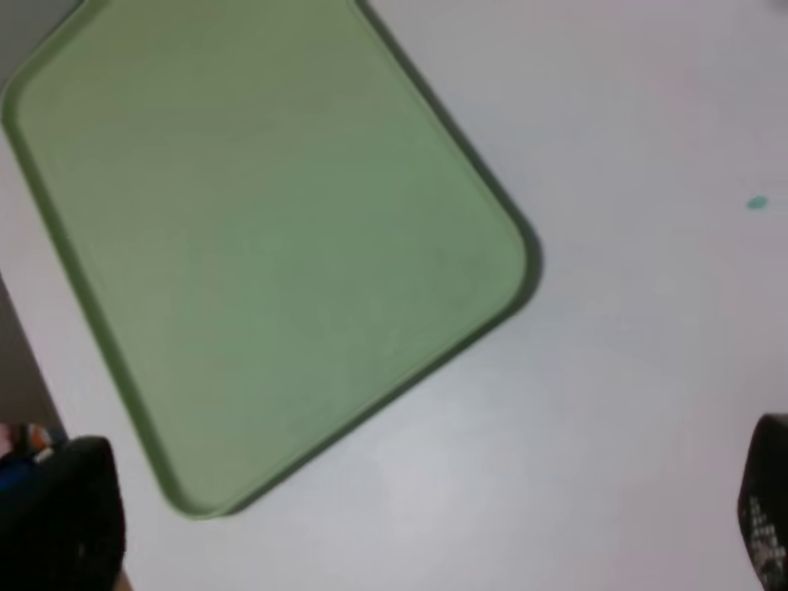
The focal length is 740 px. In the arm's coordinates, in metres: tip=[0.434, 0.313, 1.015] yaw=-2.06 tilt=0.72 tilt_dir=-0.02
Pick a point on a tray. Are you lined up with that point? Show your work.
Tray: pixel (272, 235)
Where the gripper would land if lowered straight down: (610, 474)
Error right in the picture: about -0.193 m
Error up in the picture: about 0.147 m
Picture right, in the arm's axes = (cos(yaw), sin(yaw)) = (cos(-2.06), sin(-2.06)) = (-0.470, -0.883)
Picture up, in the arm's axes = (-sin(yaw), cos(yaw)) = (0.883, -0.470)
Move = error right * picture right + error up * picture up = -0.193 * (-0.470, -0.883) + 0.147 * (0.883, -0.470) = (0.221, 0.101) m
Goal = tip + move = (0.434, 0.313) + (0.221, 0.101) = (0.655, 0.414) m
Distance to move = sqrt(0.221^2 + 0.101^2) = 0.243 m
Lined up (within 0.02 m)? 0.243 >= 0.02, so no
